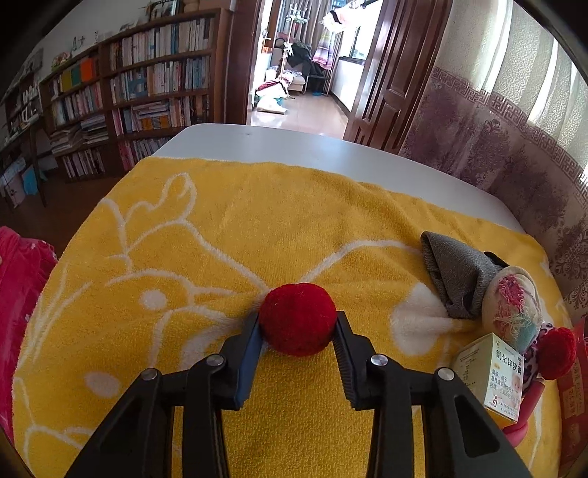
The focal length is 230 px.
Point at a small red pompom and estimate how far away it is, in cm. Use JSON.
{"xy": [297, 314], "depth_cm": 10.2}
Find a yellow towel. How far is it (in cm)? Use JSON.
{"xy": [188, 243], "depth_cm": 15.8}
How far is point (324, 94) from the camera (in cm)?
342.3
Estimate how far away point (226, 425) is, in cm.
8.8
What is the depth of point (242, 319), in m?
0.12
